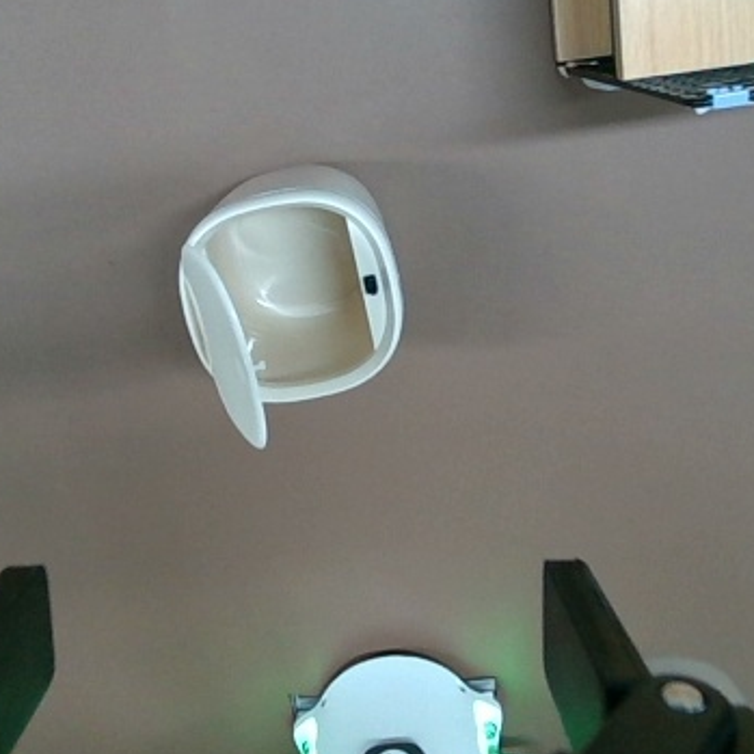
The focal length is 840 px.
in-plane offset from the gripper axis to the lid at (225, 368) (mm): left: 74, down: 55
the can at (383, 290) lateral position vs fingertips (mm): right: 23
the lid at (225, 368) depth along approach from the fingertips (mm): 356
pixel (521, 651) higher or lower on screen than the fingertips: lower
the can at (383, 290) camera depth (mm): 504
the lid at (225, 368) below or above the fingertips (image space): above
